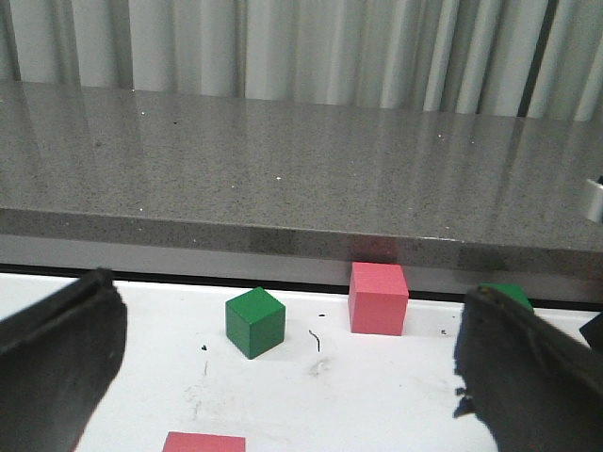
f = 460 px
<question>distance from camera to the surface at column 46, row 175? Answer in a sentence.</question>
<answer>It's about 66 centimeters away.</answer>
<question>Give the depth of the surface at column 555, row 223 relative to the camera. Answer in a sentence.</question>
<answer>Its depth is about 62 centimeters.</answer>
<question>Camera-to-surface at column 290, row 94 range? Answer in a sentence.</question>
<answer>Its depth is about 116 centimeters.</answer>
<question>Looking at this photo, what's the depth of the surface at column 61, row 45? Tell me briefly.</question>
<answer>About 114 centimeters.</answer>
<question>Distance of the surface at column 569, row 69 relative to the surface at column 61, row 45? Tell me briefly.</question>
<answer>roughly 121 centimeters</answer>
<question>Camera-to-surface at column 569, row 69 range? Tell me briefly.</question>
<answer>107 centimeters, roughly.</answer>
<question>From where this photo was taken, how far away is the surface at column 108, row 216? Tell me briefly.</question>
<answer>Looks like 57 centimeters.</answer>
